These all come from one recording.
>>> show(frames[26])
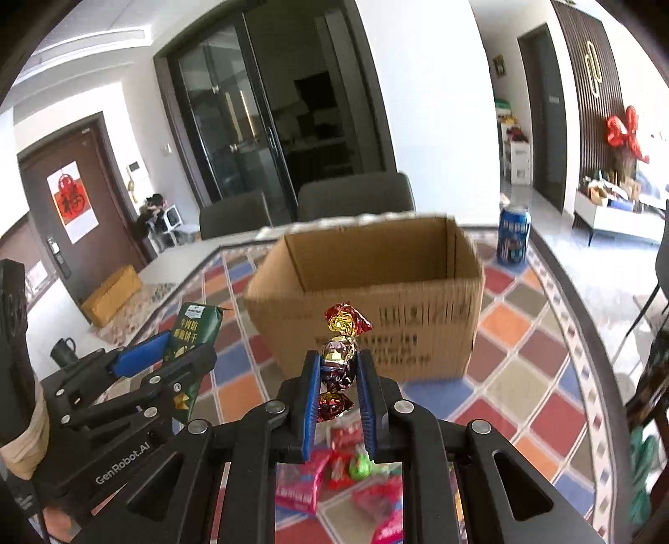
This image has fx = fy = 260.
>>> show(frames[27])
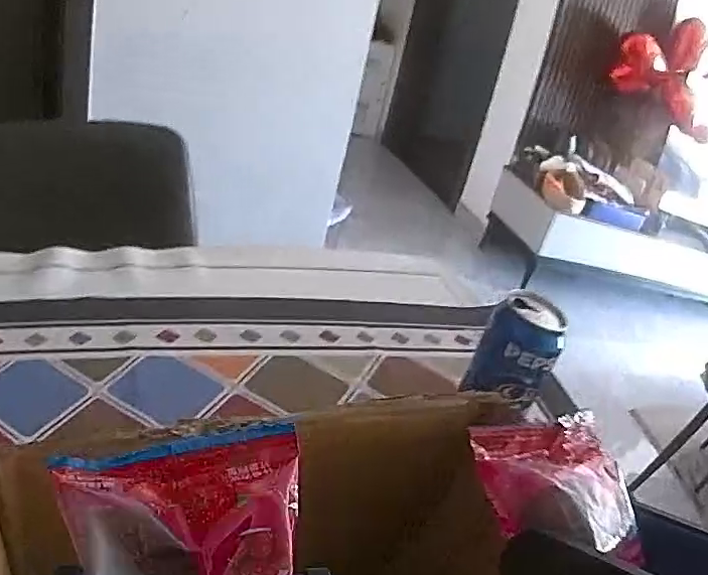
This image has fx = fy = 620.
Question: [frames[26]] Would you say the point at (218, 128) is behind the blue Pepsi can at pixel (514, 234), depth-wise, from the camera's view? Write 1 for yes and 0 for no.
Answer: 1

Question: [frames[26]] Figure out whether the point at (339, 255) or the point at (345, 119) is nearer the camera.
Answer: the point at (339, 255)

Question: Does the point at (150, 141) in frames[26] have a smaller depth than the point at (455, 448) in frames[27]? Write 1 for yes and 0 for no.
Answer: 0

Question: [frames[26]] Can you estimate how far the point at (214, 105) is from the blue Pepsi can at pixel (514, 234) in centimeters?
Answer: 199 centimetres

